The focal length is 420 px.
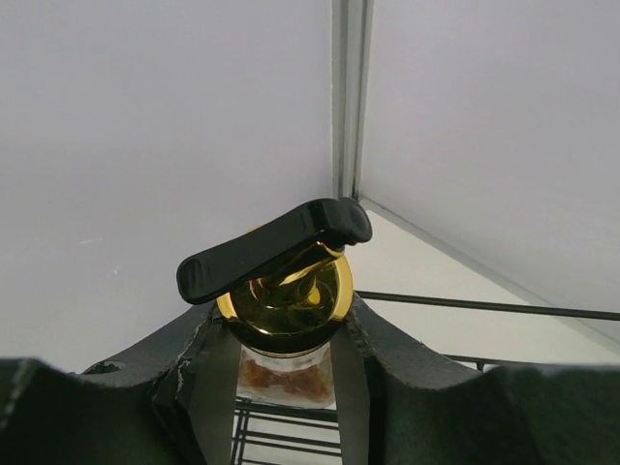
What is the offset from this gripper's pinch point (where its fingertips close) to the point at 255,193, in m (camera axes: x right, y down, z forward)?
(-0.056, -0.065, 0.340)

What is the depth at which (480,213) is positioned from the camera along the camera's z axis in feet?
1.73

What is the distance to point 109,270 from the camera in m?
0.36

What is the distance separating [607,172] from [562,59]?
11.6 centimetres

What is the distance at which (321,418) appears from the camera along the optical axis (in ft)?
1.54

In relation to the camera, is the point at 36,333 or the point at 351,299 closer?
the point at 351,299

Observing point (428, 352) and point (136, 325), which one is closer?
point (428, 352)

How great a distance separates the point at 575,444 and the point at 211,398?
2.80 inches

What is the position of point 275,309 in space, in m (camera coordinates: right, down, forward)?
(-0.009, 0.019, 0.106)

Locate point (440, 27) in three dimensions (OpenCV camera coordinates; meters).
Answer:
(0.121, -0.191, 0.398)

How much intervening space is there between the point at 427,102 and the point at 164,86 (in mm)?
283

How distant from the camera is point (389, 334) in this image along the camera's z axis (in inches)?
3.65

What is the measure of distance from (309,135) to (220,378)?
1.481ft

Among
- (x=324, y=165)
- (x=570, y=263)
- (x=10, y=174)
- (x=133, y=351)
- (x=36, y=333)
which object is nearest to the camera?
(x=133, y=351)

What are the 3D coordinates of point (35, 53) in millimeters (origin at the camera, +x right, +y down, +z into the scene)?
(-161, -105, 237)

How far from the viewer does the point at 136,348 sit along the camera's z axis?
84 mm

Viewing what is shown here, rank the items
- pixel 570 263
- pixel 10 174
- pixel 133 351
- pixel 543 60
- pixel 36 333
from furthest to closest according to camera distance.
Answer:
pixel 570 263 → pixel 543 60 → pixel 36 333 → pixel 10 174 → pixel 133 351

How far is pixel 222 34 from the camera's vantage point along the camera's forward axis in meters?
0.34

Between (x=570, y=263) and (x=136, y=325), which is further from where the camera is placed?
(x=570, y=263)

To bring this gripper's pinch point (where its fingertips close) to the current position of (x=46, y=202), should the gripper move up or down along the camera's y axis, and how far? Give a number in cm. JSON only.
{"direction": "up", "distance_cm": 4.0}

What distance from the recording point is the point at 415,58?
0.44 metres

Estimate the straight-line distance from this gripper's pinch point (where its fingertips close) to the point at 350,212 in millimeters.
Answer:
63

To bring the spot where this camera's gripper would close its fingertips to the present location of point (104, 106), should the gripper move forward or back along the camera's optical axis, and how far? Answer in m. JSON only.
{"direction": "forward", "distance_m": 0.137}

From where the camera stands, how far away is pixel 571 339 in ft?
1.69

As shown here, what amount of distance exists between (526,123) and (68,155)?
0.40 m

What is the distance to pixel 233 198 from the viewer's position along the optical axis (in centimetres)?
46.0

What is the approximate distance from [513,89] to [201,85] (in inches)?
11.14
